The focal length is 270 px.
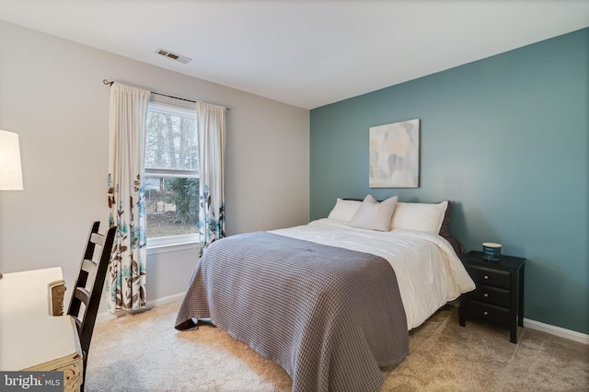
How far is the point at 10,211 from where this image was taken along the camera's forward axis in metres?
2.10

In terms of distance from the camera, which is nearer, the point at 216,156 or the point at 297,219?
the point at 216,156

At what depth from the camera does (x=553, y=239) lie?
231 centimetres

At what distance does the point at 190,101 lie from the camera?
3.04 meters

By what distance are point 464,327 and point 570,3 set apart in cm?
258

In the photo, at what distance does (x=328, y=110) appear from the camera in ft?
13.7

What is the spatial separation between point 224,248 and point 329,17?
6.46ft

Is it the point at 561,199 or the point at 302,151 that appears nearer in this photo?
the point at 561,199

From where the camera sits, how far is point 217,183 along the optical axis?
10.5 ft

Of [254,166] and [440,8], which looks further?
[254,166]

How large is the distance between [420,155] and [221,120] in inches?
93.7

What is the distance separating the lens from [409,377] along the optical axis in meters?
1.71

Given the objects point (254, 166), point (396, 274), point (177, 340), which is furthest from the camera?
point (254, 166)

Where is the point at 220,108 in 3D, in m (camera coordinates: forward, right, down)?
(3.23, -0.89, -1.05)

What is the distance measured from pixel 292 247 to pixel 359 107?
8.21 feet

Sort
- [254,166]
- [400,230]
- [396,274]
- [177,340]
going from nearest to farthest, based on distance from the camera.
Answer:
[396,274] < [177,340] < [400,230] < [254,166]

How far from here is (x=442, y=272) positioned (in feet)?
7.44

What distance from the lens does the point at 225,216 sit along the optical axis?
3301mm

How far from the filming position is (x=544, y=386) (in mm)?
1644

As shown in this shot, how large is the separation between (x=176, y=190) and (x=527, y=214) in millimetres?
3525

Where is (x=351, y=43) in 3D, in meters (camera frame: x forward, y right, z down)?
(2.37, 0.50, -1.34)

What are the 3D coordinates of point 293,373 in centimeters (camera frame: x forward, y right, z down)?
(151, -1, 99)

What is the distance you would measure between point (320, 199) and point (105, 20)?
10.6ft
